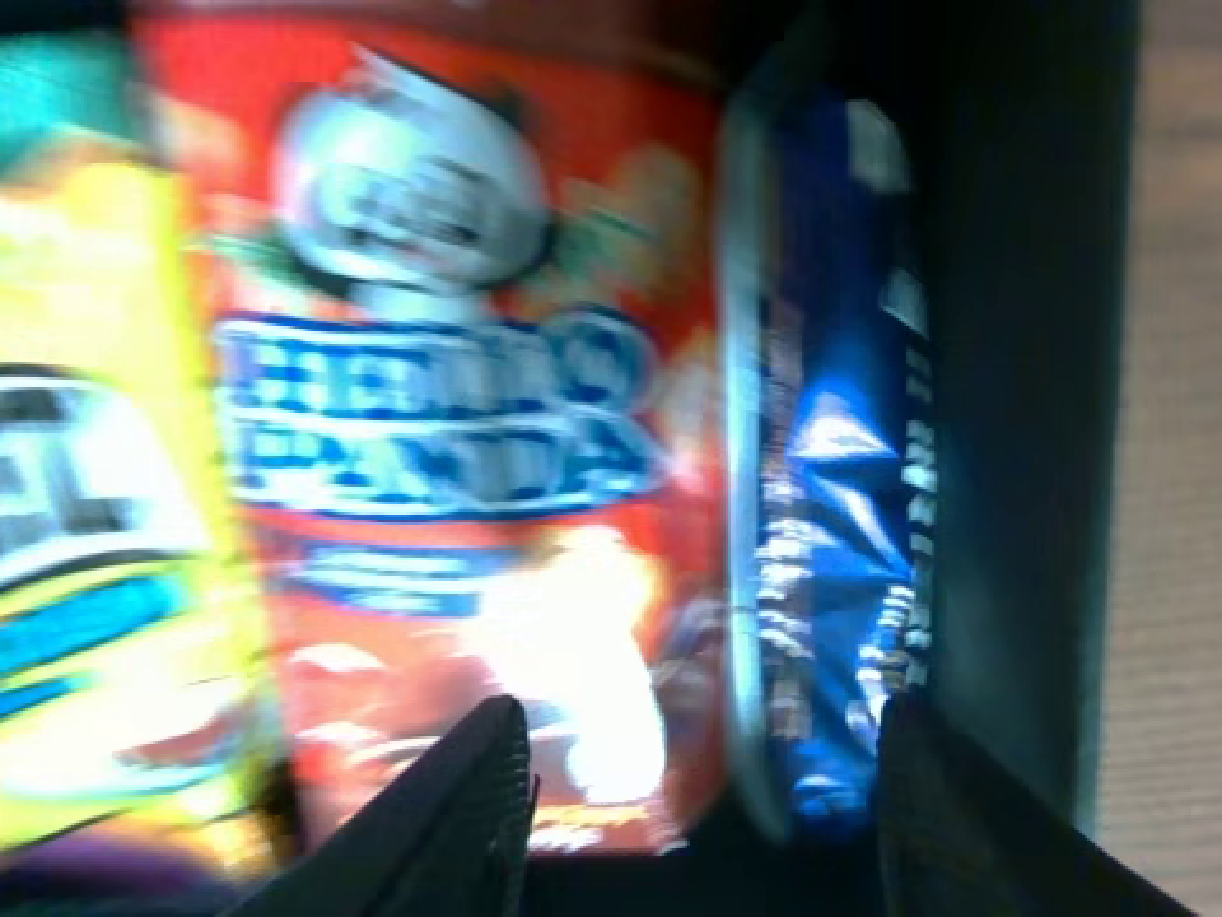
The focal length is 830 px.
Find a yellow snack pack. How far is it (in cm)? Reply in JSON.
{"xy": [72, 582], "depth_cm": 12.3}
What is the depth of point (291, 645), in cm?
12.0
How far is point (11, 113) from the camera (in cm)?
11.2
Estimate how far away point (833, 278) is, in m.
0.117
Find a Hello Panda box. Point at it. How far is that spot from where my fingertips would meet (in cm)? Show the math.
Where the fingertips would meet: pixel (693, 758), depth ≈ 9.5 cm
Hello Panda box: pixel (444, 154), depth ≈ 9.9 cm
Forward = object depth - fingertip depth = 9.9 - 9.5 = 0.4 cm
Right of the fingertips ≈ -3.0 cm
Down from the fingertips ≈ -7.1 cm
Total distance = √(forward² + right² + down²) = √(0.4² + (-3.0)² + (-7.1)²) = 7.7 cm
